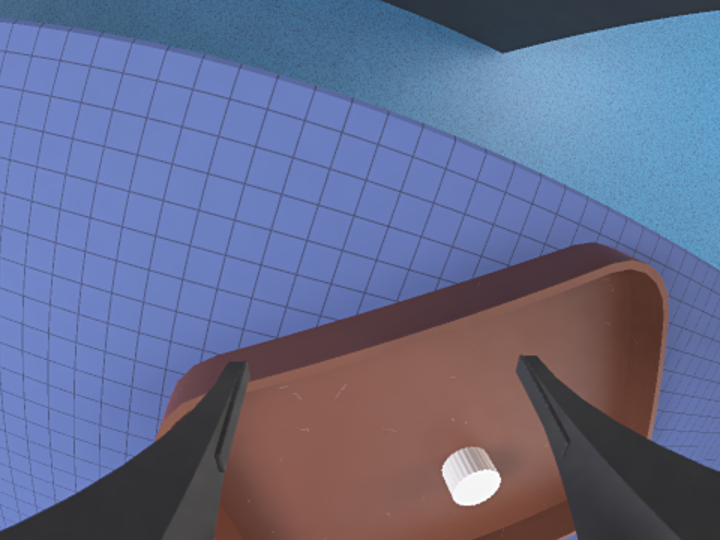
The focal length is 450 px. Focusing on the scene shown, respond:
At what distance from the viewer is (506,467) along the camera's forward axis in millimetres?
208

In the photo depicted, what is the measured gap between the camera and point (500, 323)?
178mm

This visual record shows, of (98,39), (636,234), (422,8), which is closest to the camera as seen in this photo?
(98,39)

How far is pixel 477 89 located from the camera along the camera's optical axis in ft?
3.368

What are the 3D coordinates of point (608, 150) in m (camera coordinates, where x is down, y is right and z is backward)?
(-0.345, 0.726, -1.137)

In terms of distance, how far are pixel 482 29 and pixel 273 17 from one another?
475mm

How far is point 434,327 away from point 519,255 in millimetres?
54

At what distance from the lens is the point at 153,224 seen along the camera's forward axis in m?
0.146

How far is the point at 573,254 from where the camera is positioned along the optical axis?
16.8cm

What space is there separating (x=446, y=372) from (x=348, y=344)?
2.12 inches

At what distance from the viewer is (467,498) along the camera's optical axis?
0.614 feet

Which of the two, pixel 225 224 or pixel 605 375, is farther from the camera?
pixel 605 375

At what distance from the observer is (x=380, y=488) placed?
0.648 ft

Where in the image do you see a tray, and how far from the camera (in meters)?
(434, 404), 0.186 meters

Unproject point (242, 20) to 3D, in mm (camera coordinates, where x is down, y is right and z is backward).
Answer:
(-571, -263, -887)

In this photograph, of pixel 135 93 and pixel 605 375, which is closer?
pixel 135 93

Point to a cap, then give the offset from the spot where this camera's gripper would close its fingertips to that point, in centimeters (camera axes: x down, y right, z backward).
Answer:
(470, 476), offset (6.9, 4.4, -8.1)

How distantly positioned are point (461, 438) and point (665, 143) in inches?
56.13

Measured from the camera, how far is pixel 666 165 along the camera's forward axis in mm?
1188
